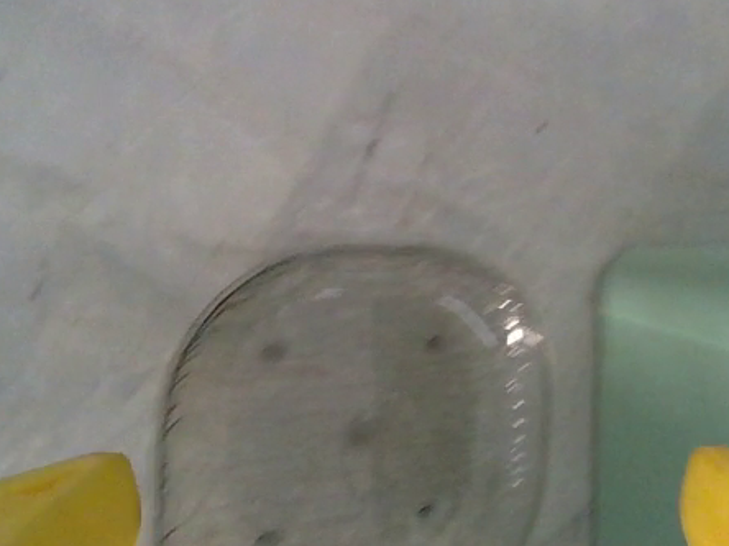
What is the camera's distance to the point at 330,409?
235 mm

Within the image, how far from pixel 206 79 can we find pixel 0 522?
16.0cm

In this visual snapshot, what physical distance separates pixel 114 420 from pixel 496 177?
0.161 m

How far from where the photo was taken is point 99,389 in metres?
0.204

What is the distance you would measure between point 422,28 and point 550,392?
15.8 cm

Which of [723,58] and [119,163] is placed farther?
[723,58]

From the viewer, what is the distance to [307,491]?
0.235 m

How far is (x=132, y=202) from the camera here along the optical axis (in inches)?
7.96

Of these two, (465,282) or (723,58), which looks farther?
(723,58)

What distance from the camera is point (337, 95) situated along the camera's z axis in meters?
0.224

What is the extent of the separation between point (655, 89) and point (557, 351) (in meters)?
0.127

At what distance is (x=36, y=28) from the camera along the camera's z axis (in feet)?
0.614

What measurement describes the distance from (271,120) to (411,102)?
0.174 ft

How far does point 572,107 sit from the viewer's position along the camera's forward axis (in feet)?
0.862

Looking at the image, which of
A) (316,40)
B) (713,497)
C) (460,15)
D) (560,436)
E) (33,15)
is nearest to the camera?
(713,497)

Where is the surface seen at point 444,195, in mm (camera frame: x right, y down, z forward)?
(30, -30, 244)

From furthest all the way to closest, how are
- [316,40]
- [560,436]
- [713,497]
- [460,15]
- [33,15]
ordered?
[560,436] → [460,15] → [316,40] → [33,15] → [713,497]

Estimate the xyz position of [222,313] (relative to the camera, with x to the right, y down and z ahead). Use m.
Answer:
(-0.047, 0.013, 0.216)

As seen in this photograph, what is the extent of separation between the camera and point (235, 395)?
221mm

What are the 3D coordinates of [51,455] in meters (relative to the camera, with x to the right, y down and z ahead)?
(-0.094, 0.055, 0.201)

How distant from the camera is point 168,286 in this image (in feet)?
0.686

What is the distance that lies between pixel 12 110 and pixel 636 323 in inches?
9.13

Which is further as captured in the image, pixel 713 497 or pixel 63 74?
pixel 63 74
